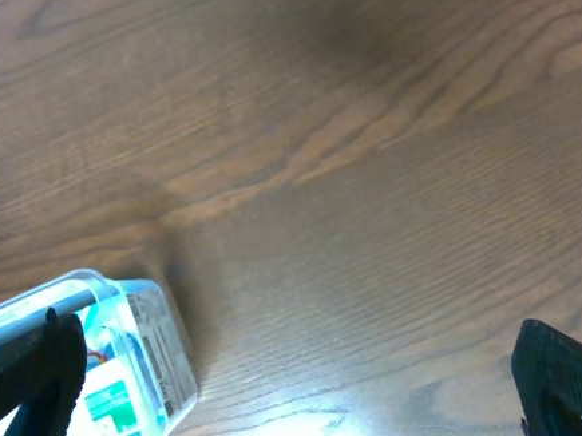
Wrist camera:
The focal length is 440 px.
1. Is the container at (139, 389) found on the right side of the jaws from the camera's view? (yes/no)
No
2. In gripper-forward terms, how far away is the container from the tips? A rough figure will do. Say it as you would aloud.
Five inches
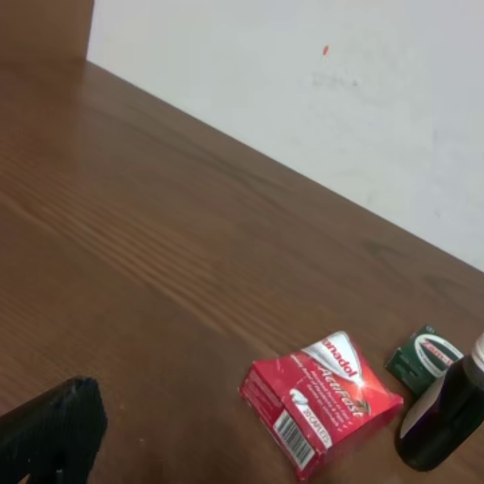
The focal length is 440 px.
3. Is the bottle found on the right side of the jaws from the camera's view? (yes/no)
Yes
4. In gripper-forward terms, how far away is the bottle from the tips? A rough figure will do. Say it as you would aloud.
Five inches
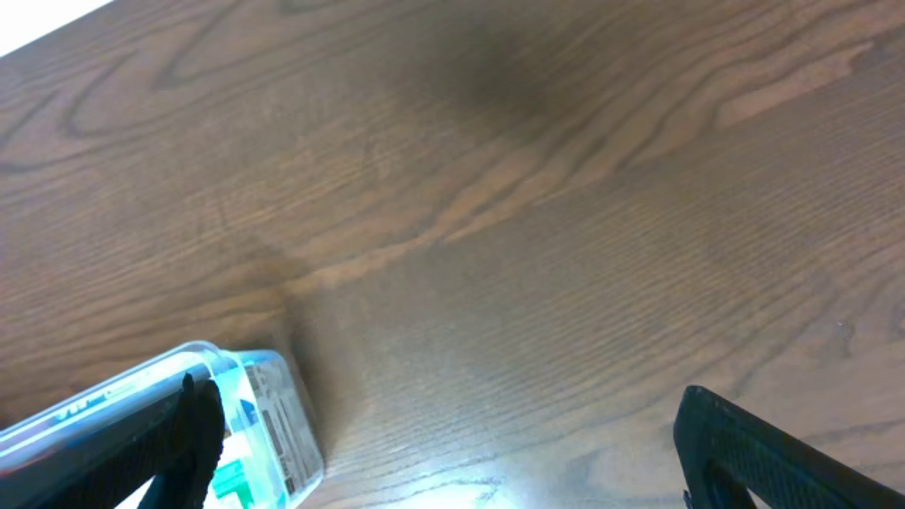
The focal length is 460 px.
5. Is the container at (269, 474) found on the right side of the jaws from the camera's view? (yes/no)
No
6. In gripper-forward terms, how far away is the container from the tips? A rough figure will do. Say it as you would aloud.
Five inches
